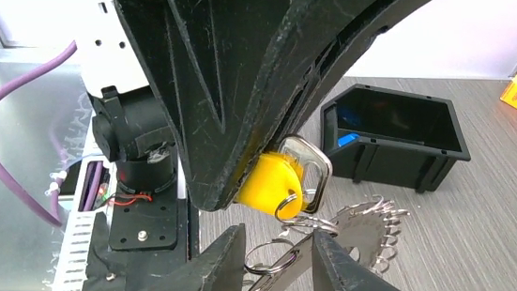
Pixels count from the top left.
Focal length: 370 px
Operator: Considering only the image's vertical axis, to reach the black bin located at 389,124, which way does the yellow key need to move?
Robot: up
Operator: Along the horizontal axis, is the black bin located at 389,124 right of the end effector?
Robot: yes
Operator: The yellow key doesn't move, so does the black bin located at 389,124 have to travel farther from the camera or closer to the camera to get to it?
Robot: closer
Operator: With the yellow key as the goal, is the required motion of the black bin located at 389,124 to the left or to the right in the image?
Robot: left
